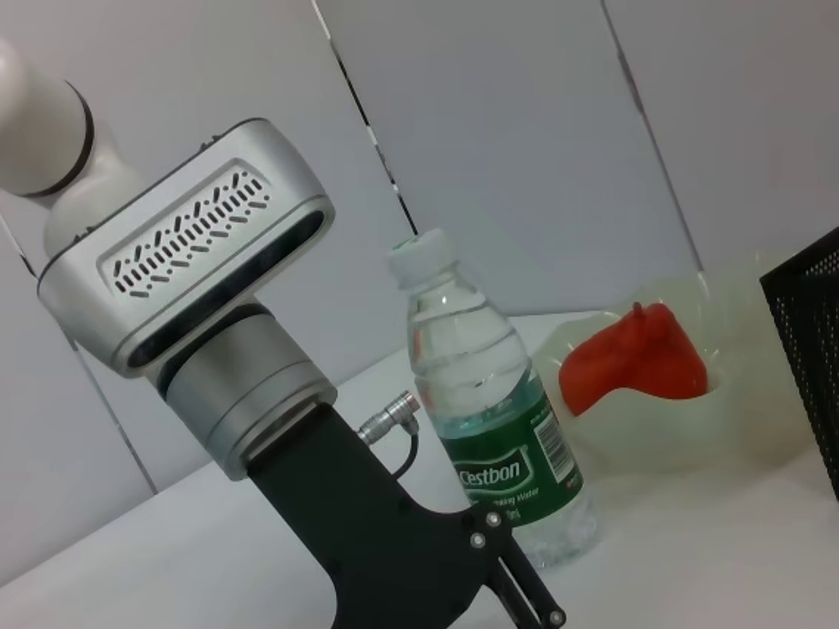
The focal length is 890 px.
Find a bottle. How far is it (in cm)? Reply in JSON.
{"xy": [491, 427], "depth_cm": 43.7}
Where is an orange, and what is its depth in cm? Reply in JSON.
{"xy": [633, 367], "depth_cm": 53.8}
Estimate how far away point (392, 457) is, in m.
0.731
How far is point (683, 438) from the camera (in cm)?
47.1
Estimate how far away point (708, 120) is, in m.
0.645
